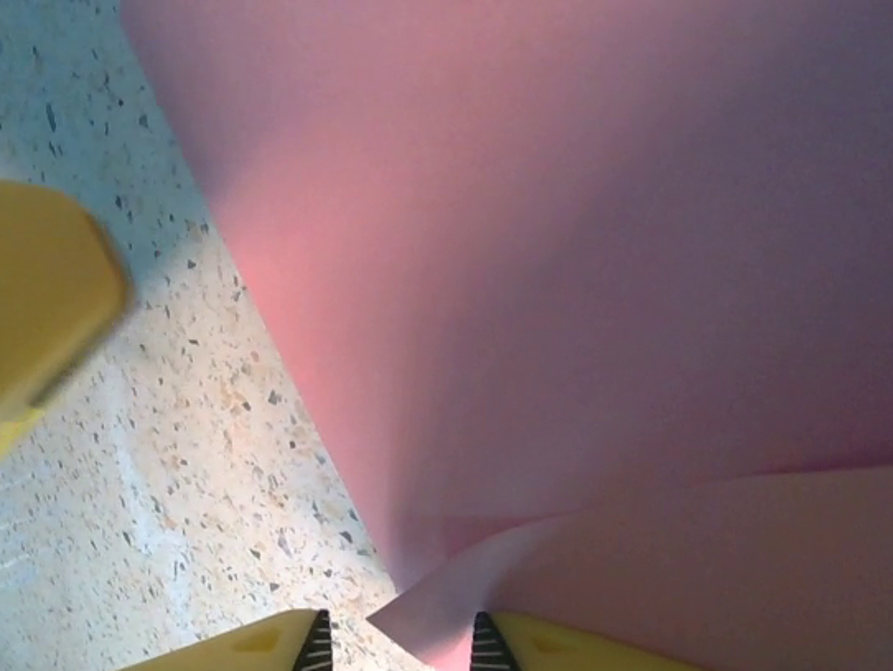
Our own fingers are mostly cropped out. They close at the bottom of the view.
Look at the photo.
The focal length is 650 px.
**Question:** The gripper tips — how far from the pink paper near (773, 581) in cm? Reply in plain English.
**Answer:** Around 4.9cm to the pink paper near (773, 581).

